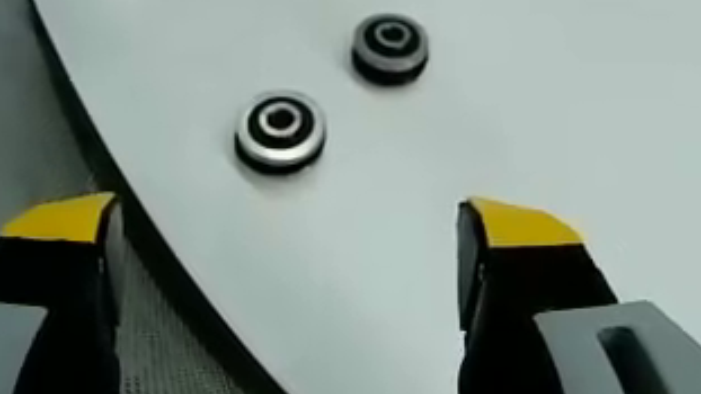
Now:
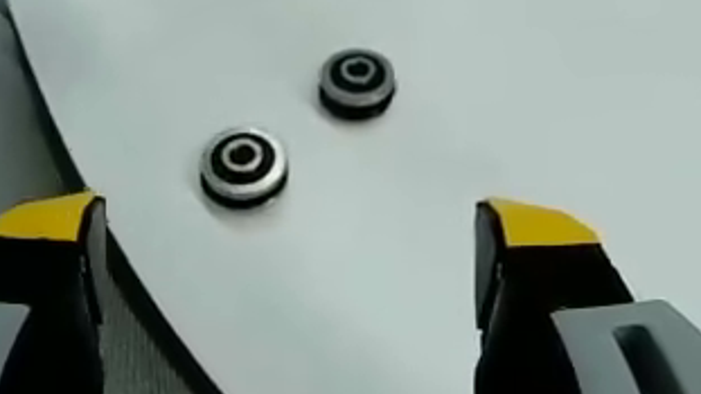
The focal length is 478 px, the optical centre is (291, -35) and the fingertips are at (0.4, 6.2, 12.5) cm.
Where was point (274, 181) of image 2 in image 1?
[312, 146]
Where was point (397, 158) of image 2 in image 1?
[432, 125]
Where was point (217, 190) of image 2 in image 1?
[253, 155]
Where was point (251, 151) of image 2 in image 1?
[289, 116]
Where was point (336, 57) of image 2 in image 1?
[370, 21]
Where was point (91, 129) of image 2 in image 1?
[111, 97]
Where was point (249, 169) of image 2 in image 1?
[286, 134]
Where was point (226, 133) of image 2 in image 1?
[262, 97]
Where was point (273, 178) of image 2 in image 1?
[312, 144]
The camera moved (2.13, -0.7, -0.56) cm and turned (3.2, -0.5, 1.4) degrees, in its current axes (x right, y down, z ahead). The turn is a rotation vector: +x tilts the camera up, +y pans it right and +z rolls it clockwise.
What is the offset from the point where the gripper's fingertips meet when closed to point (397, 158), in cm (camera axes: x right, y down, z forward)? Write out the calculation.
Match in image 1: (432, 125)
Lens distortion: significant, but it mostly cancels in the depth
Without the rotation = (432, 125) rotated by (-3.2, 0.5, -1.4) degrees = (444, 152)
Disparity in x = 444 - 397 = 47 px
Pixels from centre = 444 - 291 = 153 px
Depth = (focal length · move right - pixels from centre · move ahead) / disparity = (478 · 2.13 - 153 · (-0.56)) / 47 = (1018.14 - (-85.68)) / 47 = 1103.82 / 47 = 23.5 cm
Right of the camera ≈ 5.6 cm
Down from the camera ≈ 10.3 cm
Offset = (right, down, depth) - fingertips = (5.6, 10.3, 23.5) - (0.4, 6.2, 12.5) = (5.2, 4.1, 11.0) cm
Would the fingertips close on that exact spot? no
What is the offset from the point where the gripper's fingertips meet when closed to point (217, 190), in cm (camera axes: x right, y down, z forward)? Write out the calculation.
Match in image 1: (253, 155)
Lens distortion: too large to triangulate
Depth by eye ≈ 20.4 cm
Right of the camera ≈ -3.5 cm
Down from the camera ≈ 10.5 cm
Offset = (right, down, depth) - fingertips = (-3.5, 10.5, 20.4) - (0.4, 6.2, 12.5) = (-3.9, 4.3, 7.9) cm
Would the fingertips close on that exact spot? no
